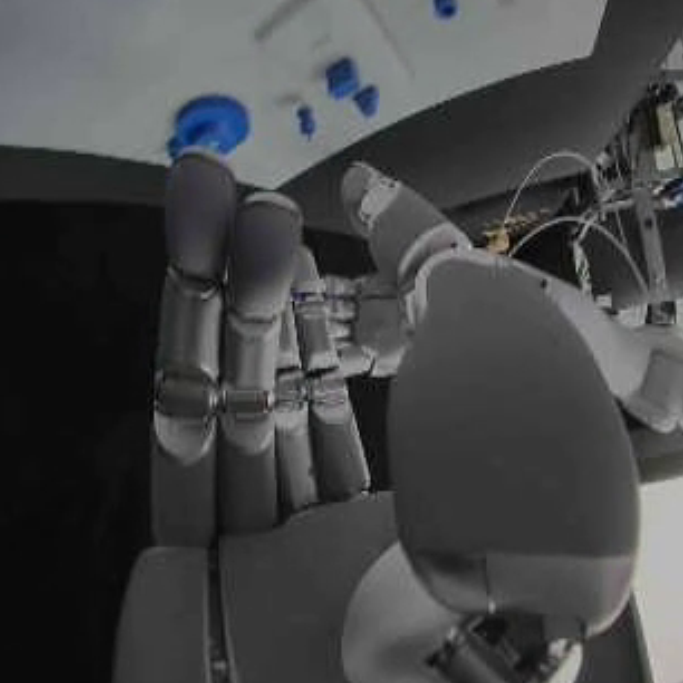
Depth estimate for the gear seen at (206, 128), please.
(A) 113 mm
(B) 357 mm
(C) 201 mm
(C) 201 mm
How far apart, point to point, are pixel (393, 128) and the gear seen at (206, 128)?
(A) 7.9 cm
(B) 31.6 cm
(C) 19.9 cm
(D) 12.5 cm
(C) 19.9 cm
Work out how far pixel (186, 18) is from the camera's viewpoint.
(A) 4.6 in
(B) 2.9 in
(A) 4.6 in
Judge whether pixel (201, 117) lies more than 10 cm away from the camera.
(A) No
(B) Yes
(B) Yes
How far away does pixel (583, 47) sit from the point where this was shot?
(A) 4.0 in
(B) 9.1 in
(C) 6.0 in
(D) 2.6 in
(C) 6.0 in
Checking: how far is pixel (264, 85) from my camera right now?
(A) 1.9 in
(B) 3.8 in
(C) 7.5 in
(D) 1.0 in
(C) 7.5 in
